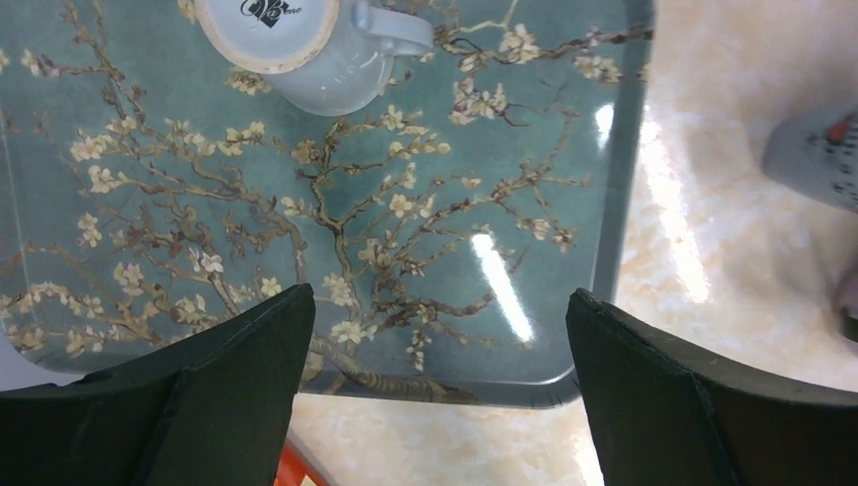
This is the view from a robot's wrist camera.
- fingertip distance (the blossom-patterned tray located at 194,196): 24 cm
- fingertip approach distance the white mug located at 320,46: 11 cm
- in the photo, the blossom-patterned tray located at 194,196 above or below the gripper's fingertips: above
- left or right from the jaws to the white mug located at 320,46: left
